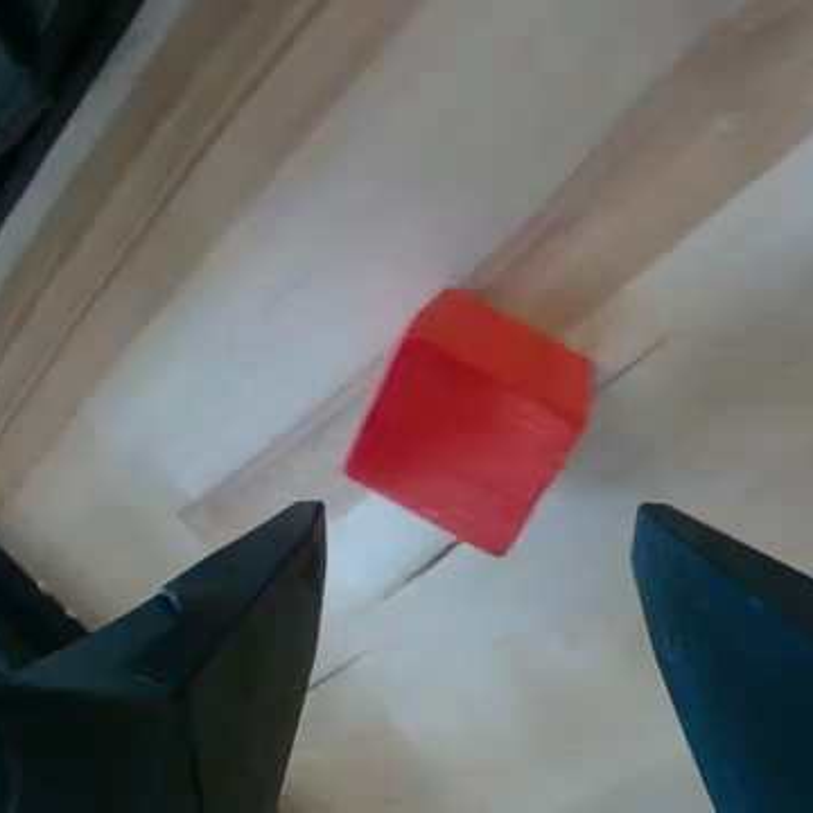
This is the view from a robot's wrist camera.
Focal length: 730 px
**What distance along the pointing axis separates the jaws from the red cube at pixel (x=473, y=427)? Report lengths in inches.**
0.3 in

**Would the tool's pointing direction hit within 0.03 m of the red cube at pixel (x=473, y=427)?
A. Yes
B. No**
A

